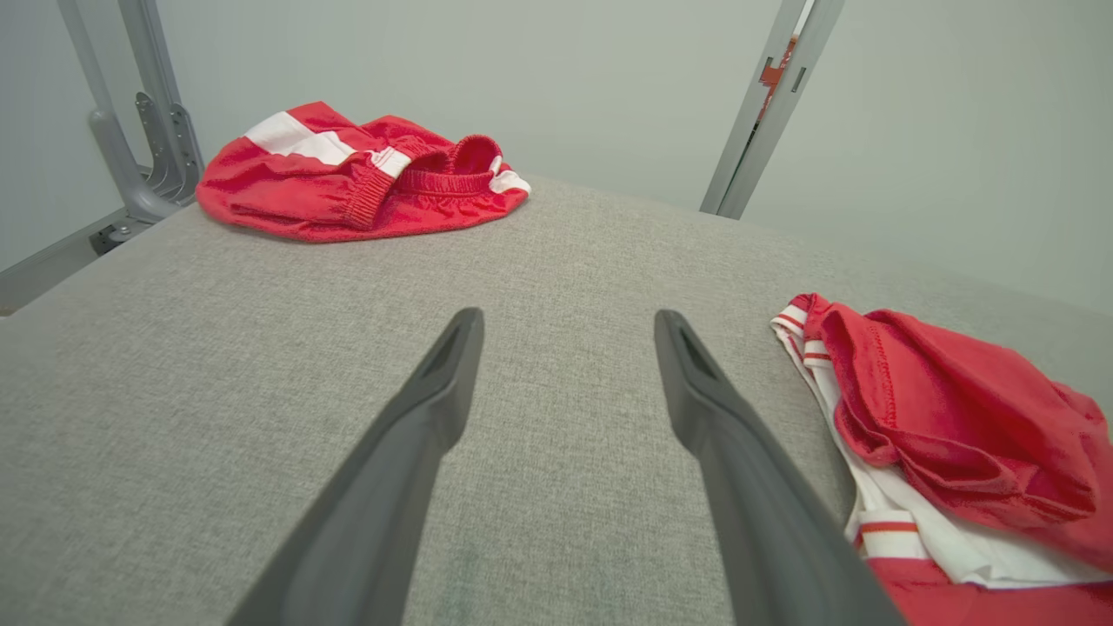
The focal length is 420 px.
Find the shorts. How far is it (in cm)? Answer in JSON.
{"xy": [366, 183], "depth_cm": 28.2}
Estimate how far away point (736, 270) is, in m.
0.337
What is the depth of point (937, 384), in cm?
20.4
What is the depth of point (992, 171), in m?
0.646
